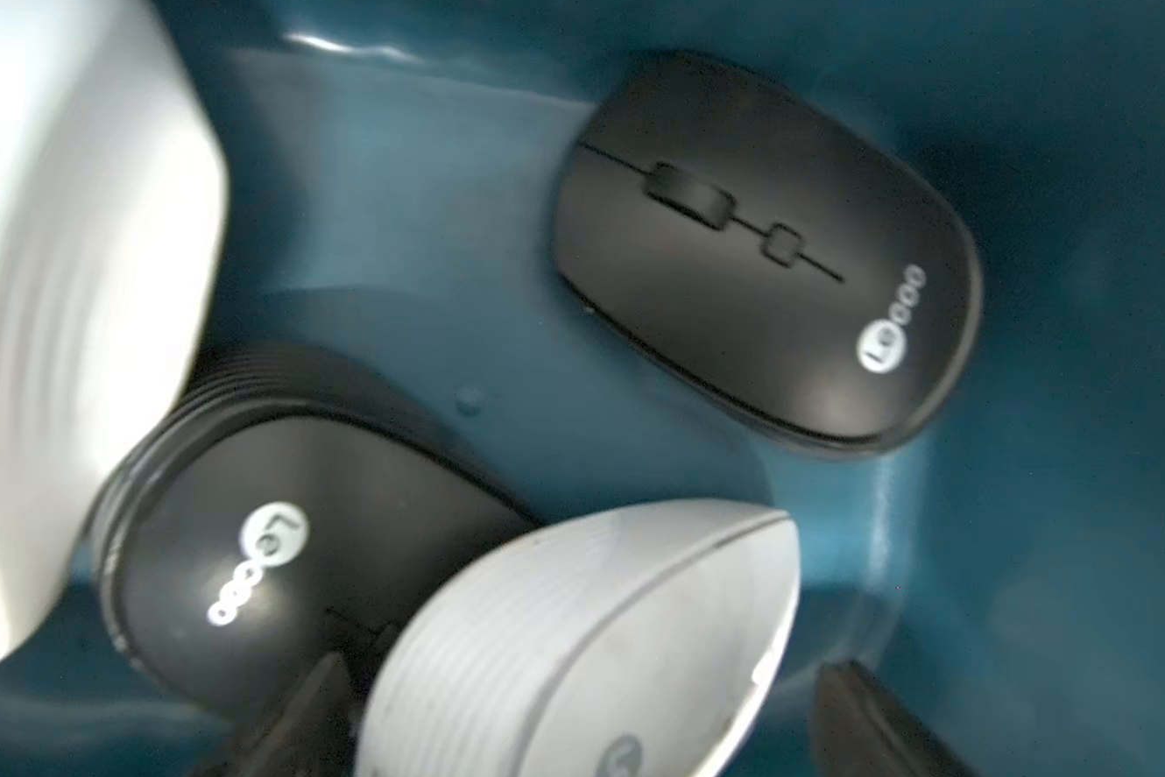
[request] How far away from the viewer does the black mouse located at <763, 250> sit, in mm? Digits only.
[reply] 109
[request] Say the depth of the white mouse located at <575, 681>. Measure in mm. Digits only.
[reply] 79
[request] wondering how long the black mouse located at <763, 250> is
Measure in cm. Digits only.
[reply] 8.5
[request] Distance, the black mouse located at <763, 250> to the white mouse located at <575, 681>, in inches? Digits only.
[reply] 2.9
